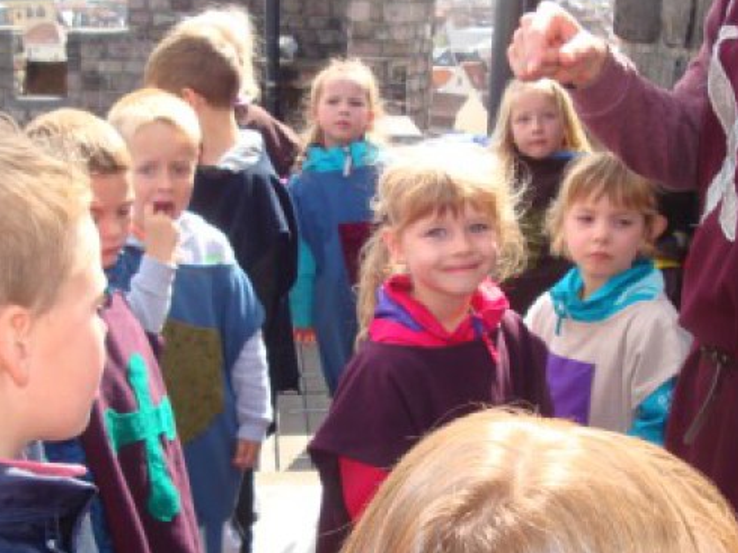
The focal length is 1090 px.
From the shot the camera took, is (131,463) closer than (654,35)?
Yes

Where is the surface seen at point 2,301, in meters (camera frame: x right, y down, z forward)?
(-0.41, 0.03, 1.24)

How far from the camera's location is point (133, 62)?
9.21 meters

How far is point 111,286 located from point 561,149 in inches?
70.3

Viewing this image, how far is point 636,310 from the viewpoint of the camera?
257 cm

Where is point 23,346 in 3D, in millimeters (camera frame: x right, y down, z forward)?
(-394, 80, 1260)

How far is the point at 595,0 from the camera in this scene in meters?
39.2

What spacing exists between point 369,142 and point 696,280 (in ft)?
9.16

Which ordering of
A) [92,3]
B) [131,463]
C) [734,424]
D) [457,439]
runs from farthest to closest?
[92,3] > [131,463] > [734,424] > [457,439]

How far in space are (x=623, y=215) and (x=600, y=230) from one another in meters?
0.07

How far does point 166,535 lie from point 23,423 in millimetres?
958

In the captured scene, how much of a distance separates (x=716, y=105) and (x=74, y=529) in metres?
1.13

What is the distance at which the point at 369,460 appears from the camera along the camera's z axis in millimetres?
2117

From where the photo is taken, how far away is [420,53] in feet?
30.8

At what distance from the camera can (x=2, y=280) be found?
1.24 metres

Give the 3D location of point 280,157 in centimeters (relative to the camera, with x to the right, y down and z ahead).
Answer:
(-37, -50, 457)

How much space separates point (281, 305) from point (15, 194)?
2513mm

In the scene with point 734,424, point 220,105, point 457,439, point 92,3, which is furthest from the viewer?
point 92,3

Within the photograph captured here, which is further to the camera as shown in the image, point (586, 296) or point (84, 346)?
point (586, 296)

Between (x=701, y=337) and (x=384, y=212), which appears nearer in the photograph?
(x=701, y=337)

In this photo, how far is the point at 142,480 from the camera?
6.93 feet

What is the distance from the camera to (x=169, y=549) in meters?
2.20

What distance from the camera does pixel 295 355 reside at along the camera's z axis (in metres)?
3.88
